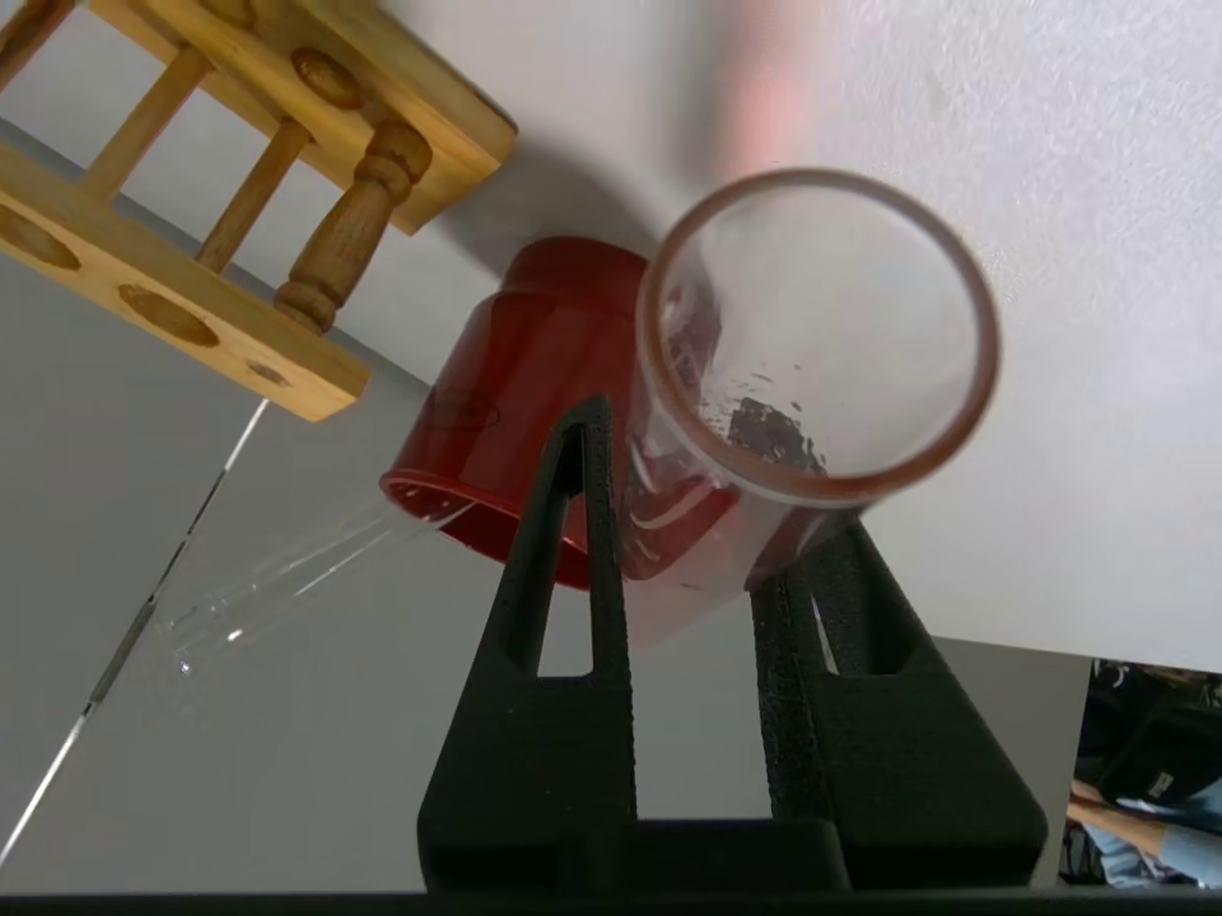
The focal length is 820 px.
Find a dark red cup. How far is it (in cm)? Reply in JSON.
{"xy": [540, 358], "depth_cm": 22.9}
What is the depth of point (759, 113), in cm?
18.0
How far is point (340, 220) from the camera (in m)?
0.20
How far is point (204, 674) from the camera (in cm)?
36.9
